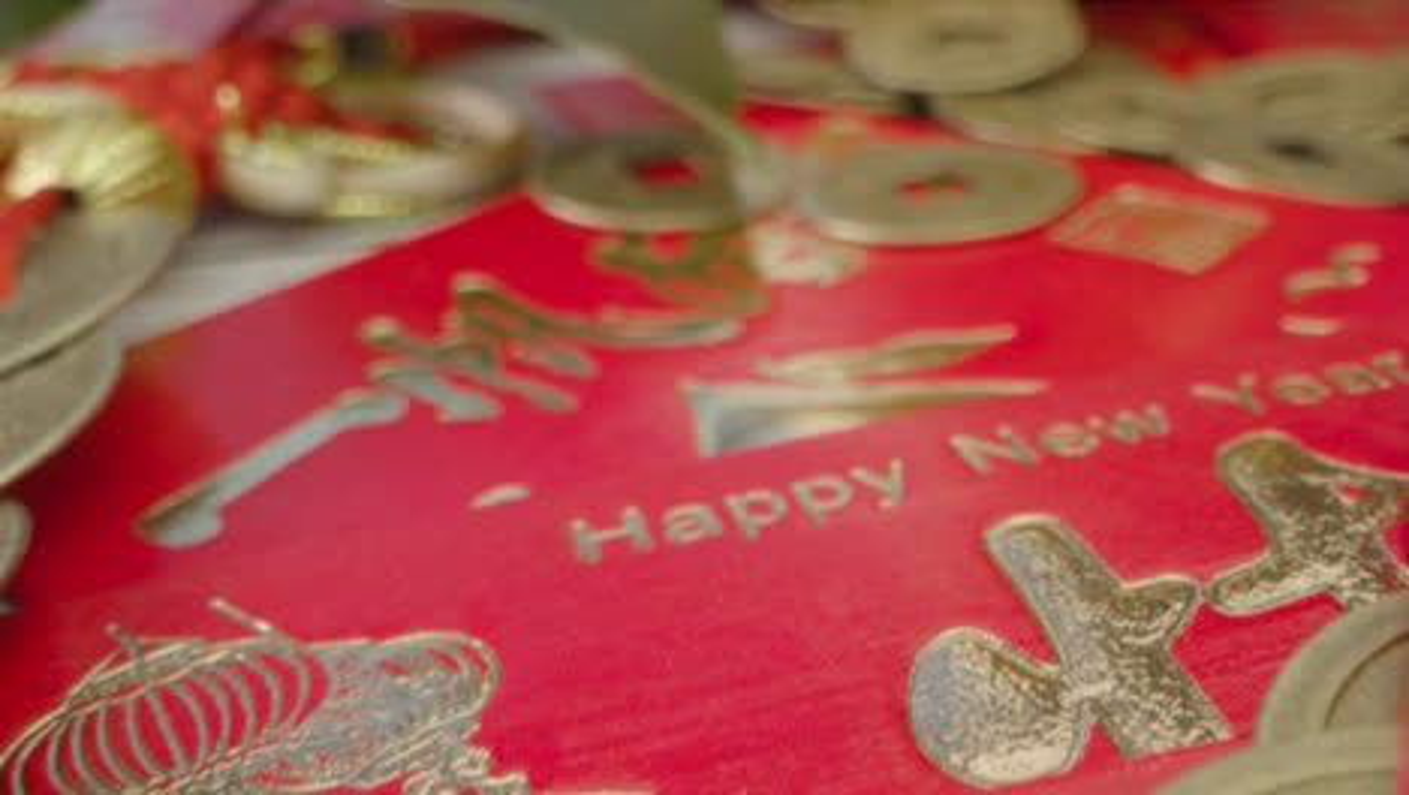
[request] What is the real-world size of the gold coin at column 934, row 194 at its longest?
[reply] about 2.4 centimeters
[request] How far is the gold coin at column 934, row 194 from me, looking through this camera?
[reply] about 21.1 centimeters
